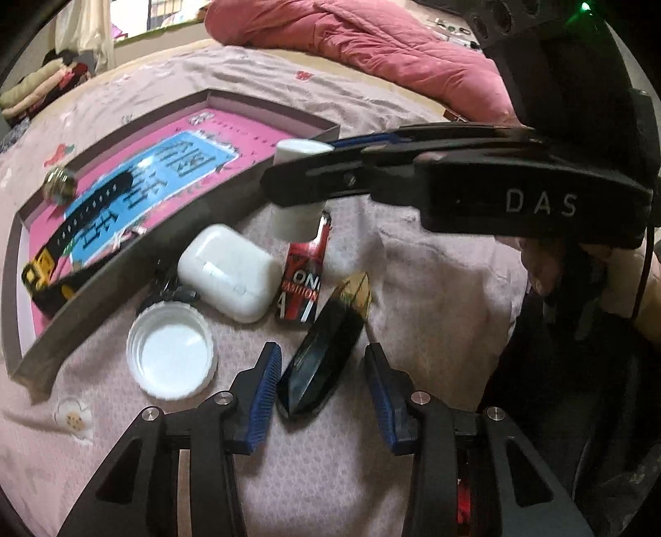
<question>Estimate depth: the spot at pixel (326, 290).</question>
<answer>It's 6.1 inches away.</answer>
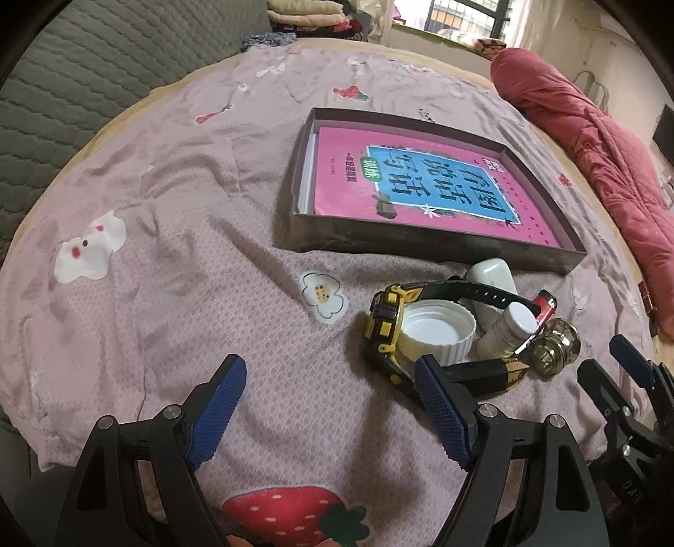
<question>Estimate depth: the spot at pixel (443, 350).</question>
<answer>It's 5.2 inches away.</answer>
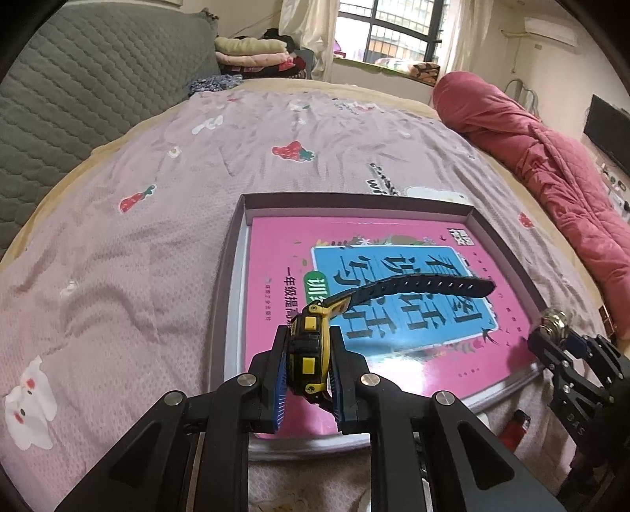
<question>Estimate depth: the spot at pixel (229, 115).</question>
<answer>It's 19.0 inches away.</answer>
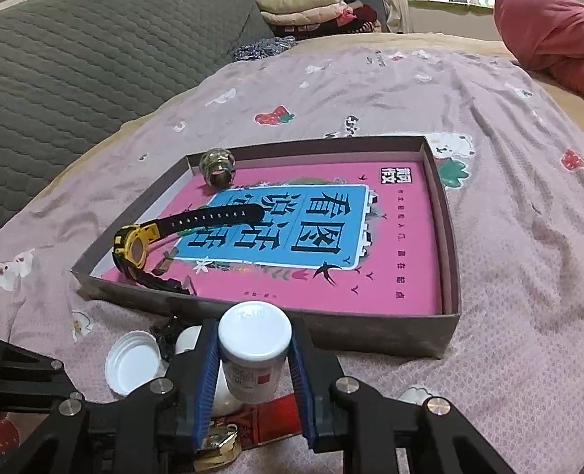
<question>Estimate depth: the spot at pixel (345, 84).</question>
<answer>It's 22.1 inches away.</answer>
